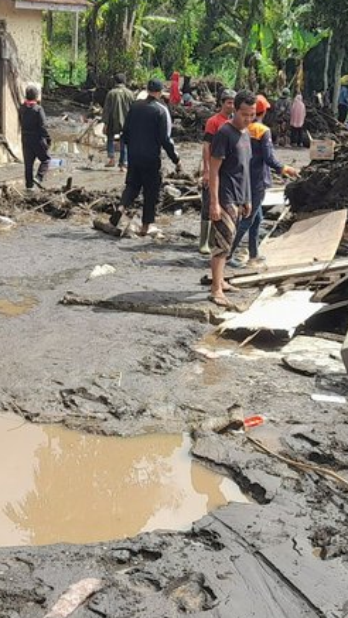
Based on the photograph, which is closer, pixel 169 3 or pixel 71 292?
pixel 71 292

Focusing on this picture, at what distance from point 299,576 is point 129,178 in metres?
8.62

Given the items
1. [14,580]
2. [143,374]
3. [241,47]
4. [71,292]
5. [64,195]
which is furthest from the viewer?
[241,47]

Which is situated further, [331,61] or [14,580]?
[331,61]

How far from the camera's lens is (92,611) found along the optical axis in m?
3.81

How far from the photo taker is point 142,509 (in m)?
4.99

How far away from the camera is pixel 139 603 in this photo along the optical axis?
154 inches

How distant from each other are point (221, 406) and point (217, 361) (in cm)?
107

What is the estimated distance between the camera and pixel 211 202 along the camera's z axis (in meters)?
8.66

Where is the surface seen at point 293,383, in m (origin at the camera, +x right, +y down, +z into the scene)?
(0.87, 0.55, 6.97)

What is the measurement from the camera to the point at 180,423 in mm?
6050

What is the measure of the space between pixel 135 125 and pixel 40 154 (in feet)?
9.88

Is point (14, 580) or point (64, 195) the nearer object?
point (14, 580)

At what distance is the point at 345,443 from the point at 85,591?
91.4 inches

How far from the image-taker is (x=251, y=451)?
18.4 ft

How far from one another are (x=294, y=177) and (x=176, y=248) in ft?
6.09

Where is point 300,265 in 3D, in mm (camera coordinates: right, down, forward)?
(1242, -422, 9533)

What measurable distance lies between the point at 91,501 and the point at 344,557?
1406mm

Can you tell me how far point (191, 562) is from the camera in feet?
14.0

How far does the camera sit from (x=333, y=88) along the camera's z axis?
31.4 meters

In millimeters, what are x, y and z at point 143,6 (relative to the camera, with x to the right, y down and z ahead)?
(-932, -9102, 30007)

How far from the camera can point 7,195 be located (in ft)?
45.5

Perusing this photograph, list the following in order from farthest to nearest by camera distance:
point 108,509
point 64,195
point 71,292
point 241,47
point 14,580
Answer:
point 241,47
point 64,195
point 71,292
point 108,509
point 14,580
